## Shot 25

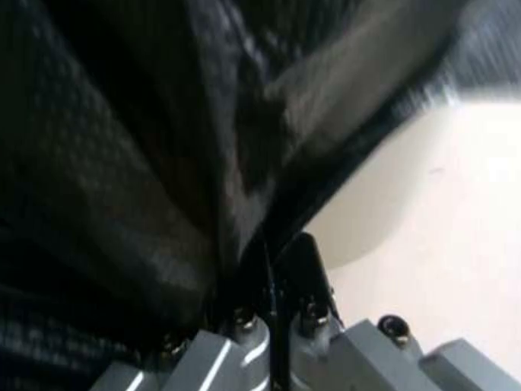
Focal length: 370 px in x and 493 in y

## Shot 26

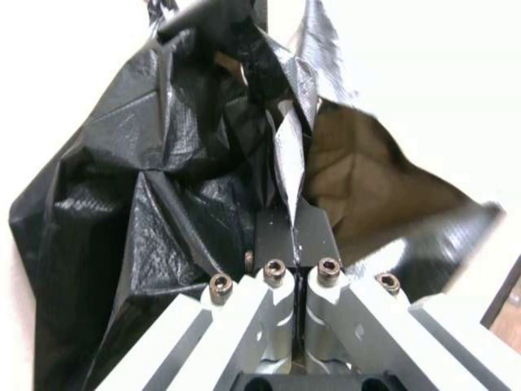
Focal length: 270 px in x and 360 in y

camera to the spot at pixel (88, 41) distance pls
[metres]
Approximately 0.210 metres.
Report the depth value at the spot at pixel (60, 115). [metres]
Approximately 0.204 metres.
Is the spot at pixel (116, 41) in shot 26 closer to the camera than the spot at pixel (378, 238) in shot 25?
Yes.
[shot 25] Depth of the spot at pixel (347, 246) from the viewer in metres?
Approximately 0.401 metres.
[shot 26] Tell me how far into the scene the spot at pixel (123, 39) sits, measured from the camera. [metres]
Approximately 0.223 metres.
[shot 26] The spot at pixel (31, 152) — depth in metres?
Approximately 0.196 metres.
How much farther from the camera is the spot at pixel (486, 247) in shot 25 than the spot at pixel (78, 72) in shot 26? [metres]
0.162 metres.
